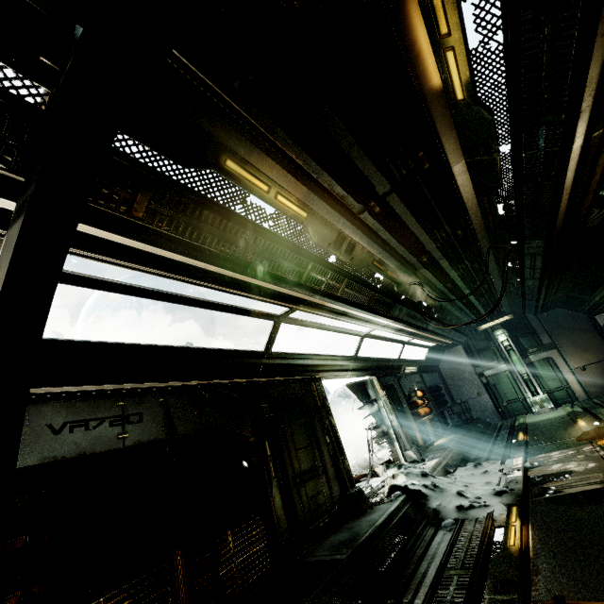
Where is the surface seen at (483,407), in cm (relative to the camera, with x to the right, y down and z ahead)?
(923, 534, 1534)

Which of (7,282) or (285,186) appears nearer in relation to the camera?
(7,282)

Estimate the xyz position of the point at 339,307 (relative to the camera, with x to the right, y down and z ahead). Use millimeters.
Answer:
(722, 101, 5848)

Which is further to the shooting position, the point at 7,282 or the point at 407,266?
the point at 407,266

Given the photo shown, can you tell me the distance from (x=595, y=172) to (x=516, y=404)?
14.1 meters

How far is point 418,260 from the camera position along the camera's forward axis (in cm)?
634

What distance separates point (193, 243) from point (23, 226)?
1384mm

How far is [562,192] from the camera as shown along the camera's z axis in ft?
13.9

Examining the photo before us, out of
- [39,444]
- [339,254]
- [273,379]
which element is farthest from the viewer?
[273,379]

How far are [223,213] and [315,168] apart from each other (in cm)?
139

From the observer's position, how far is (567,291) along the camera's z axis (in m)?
11.1

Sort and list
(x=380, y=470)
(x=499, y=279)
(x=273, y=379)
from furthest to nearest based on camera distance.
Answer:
(x=499, y=279)
(x=380, y=470)
(x=273, y=379)

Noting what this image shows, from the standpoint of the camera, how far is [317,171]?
3.83m

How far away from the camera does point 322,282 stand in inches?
196

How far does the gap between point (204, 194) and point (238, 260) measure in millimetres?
839

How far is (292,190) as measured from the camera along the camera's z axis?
12.0ft

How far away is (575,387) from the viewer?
44.2 ft

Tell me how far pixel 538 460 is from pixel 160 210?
945 cm

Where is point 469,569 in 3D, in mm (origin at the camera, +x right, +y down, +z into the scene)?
(2091, 3340, 3770)

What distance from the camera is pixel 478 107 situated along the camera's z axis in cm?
312

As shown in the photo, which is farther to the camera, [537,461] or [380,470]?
[380,470]

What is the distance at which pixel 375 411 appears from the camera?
32.1 ft

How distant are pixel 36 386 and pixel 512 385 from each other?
17.9m
